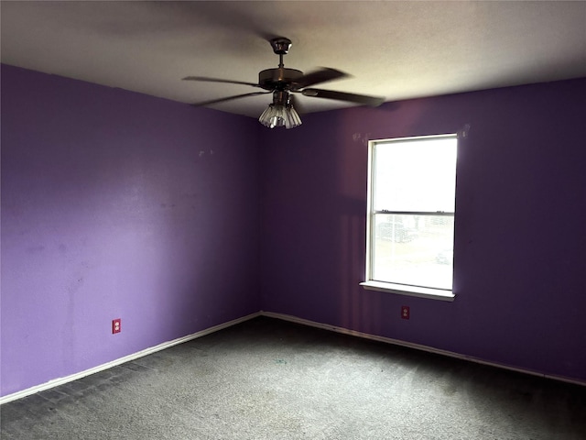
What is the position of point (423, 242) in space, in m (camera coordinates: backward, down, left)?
(-3.85, 0.21, -1.20)

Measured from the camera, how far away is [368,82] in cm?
318

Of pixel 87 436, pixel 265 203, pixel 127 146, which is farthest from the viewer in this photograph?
pixel 265 203

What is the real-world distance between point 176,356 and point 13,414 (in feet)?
4.07

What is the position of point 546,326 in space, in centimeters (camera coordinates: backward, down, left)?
(-321, 82, -194)

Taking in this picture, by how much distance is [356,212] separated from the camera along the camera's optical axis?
4.13 metres

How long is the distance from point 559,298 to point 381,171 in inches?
71.4

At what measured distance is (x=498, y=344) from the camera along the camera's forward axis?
134 inches

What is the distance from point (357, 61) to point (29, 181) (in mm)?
2365

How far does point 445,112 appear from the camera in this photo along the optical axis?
11.8ft

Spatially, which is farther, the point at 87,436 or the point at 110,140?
the point at 110,140

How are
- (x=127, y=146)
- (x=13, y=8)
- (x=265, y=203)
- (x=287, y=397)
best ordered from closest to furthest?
(x=13, y=8) → (x=287, y=397) → (x=127, y=146) → (x=265, y=203)

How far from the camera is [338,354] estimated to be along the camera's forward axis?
3.70 meters

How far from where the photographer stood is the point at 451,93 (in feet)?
11.6

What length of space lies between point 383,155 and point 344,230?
0.83 metres

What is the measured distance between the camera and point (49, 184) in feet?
9.84

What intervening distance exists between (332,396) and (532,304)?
1.72 meters

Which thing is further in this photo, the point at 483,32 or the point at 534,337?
the point at 534,337

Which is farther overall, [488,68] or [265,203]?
[265,203]

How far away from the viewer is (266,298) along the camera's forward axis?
4.85m

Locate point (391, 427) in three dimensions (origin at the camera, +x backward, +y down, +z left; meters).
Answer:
(-2.53, 1.25, -0.60)

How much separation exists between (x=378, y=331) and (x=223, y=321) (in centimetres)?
161

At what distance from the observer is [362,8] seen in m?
1.89
